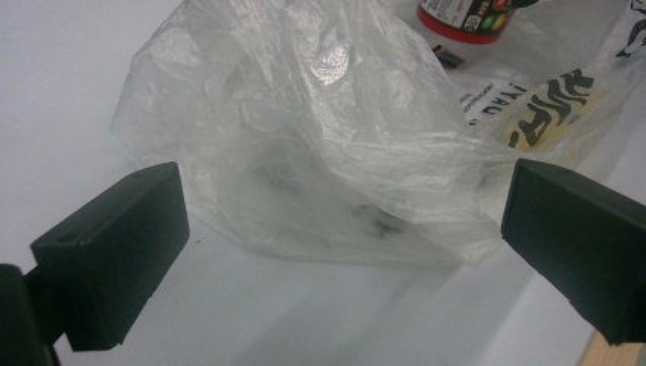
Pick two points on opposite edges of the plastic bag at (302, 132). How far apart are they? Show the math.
Physical size: about 25.4 cm
Edge pixels: (113, 132), (602, 132)
Size in pixels = 602 - 113 = 489 px
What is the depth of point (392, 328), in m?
0.132
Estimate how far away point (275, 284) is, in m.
0.139
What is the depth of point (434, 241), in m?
0.153
